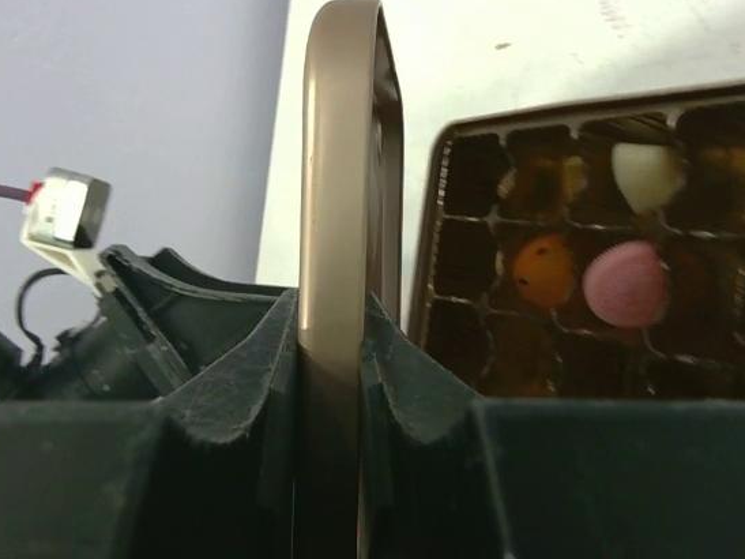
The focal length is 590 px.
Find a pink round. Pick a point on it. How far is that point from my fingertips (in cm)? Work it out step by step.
Where the fingertips would meet: pixel (328, 303), depth ≈ 14.9 cm
Pink round: pixel (623, 280), depth ≈ 23.0 cm
Ahead = object depth − fingertip depth = 23.0 − 14.9 = 8.1 cm
Right of the fingertips ≈ 11.4 cm
Down from the fingertips ≈ 0.1 cm
Distance = √(ahead² + right² + down²) = √(8.1² + 11.4² + 0.1²) = 14.0 cm
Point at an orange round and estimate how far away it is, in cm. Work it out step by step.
Pixel: (542, 265)
Edges: (530, 243), (559, 303)
Size in pixels = √((559 − 530)² + (303 − 243)²) = 67 px
Actual size ≈ 3.0 cm
Distance = focal length × actual size ÷ size in pixels = 590 × 3.0 ÷ 67 = 26.4 cm
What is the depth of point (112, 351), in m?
0.314
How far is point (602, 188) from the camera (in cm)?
24.5
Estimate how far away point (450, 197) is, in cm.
31.0
